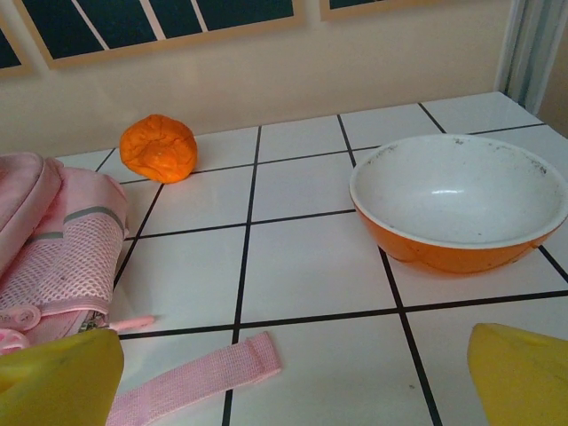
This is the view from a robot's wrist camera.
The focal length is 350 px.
how far do I still have to push forward to be even with the orange-and-white bowl located at (457,200)
Tell me briefly.
6.0 in ahead.

How far do I need to slide sideways to line up with the orange-and-white bowl located at (457,200)? Tell me briefly.
4.6 in right.

remaining end effector advance to the orange ball located at (158,146)? Tell me briefly.
Around 10.5 in forward.

